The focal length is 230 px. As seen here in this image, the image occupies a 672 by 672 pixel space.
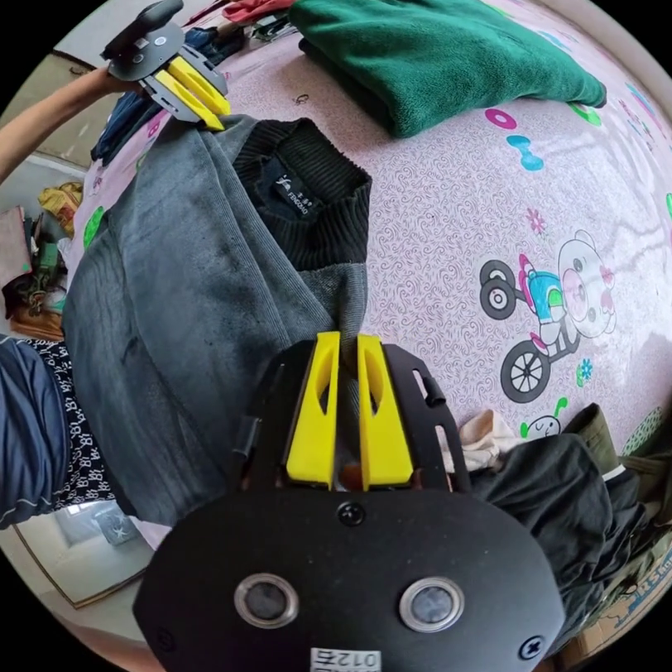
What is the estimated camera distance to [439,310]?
0.702ft

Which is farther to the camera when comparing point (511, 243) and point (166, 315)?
point (166, 315)

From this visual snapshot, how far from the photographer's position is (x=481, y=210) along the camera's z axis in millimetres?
196

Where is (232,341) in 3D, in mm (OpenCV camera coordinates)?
(-110, 6, 233)

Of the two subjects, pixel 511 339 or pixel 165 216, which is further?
pixel 165 216

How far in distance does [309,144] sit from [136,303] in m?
0.324

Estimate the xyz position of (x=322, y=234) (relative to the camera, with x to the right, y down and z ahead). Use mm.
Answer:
(-14, -99, 215)

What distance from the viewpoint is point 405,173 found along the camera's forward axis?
8.35 inches

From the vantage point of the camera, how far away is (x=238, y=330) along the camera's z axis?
231mm

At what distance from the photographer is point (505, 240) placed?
0.630ft

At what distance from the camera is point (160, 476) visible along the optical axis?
0.274 m

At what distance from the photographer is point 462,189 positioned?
199 mm

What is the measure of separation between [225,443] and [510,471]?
0.315 m

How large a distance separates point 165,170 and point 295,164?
0.236m

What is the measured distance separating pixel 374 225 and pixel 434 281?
8.5cm

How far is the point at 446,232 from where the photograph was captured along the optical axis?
20.7 cm

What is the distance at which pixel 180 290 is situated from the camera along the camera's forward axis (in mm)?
249

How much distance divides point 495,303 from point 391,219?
5.40 inches

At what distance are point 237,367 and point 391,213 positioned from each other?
0.755 ft

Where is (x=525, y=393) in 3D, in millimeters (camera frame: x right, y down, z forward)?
(202, 63, 194)
